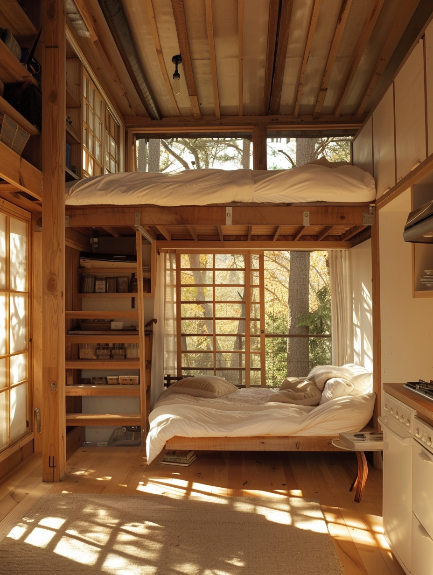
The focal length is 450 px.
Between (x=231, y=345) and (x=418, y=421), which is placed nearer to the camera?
(x=418, y=421)

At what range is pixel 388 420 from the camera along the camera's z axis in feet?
8.11

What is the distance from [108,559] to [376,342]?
8.64 feet

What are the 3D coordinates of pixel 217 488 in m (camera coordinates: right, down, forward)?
(0.01, 1.54, 3.46)

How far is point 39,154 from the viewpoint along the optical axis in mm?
3625

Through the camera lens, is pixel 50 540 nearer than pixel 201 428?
Yes

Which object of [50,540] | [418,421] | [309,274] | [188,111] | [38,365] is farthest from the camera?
[309,274]

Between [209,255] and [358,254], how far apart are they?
1840 millimetres

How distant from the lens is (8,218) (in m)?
3.78

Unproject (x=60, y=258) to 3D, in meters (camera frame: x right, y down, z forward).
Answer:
(-1.23, -0.23, 3.56)

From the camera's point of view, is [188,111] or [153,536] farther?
[188,111]

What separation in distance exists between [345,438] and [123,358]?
2420 mm

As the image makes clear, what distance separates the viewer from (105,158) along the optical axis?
500 centimetres

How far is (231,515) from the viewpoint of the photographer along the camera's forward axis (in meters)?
2.98

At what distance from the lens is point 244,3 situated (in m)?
3.60

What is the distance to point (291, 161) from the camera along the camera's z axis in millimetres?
7625

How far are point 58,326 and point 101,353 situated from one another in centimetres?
123

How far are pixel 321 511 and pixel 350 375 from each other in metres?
1.64

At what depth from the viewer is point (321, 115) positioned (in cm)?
531

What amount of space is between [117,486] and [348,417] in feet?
6.36

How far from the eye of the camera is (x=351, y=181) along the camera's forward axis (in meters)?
3.78

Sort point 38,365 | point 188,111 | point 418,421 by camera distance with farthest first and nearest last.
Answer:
point 188,111 > point 38,365 > point 418,421

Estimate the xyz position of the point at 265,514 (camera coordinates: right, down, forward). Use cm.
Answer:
(33, 150, 299)
